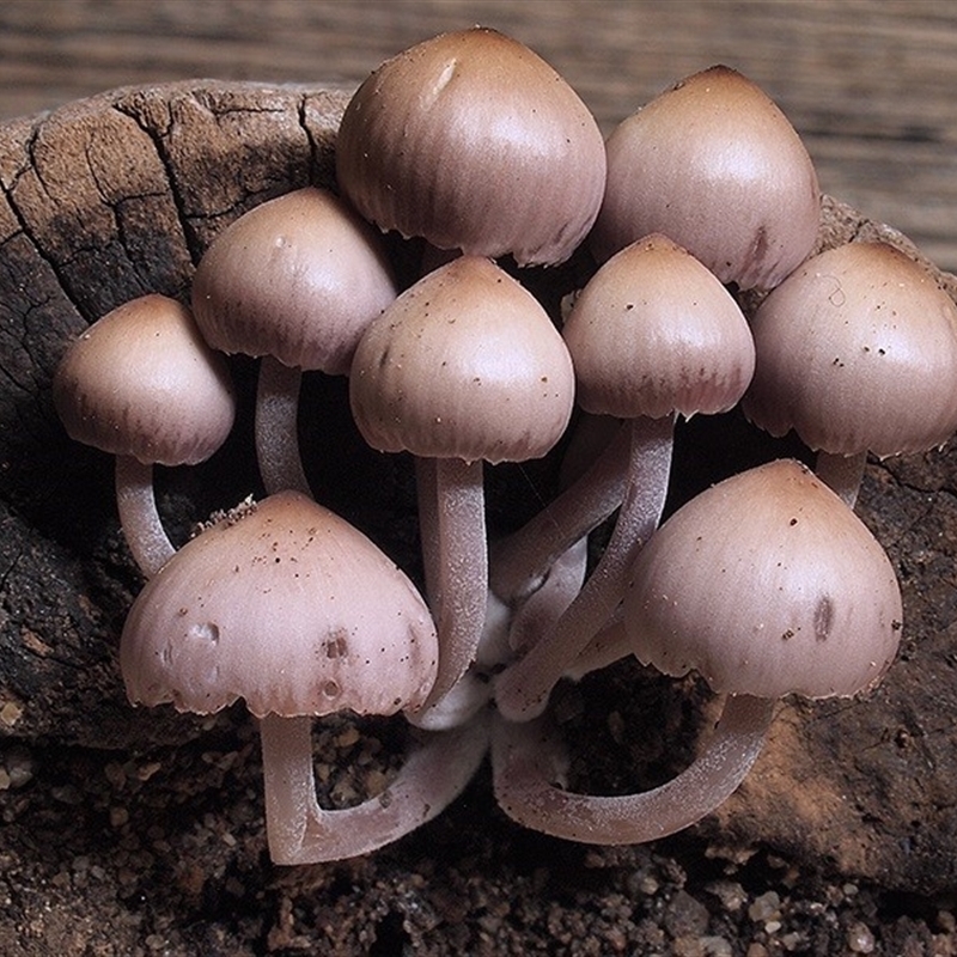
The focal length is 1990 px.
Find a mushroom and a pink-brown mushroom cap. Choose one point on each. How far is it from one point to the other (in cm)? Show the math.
Mushroom: pixel (639, 382), depth ≈ 16.4 cm
Pink-brown mushroom cap: pixel (280, 621), depth ≈ 15.9 cm
Gap in the image plane ≈ 3.5 cm
Depth gap = 16.4 − 15.9 = 0.5 cm
Distance = √(gap in the image plane² + depth gap²) = √(3.5² + 0.5²) = 3.5 cm
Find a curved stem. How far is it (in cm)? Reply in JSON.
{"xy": [603, 581], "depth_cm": 17.7}
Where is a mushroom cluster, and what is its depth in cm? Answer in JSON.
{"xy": [520, 401], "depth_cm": 16.0}
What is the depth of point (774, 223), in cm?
17.3
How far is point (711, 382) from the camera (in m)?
0.165
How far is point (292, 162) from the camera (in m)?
0.186
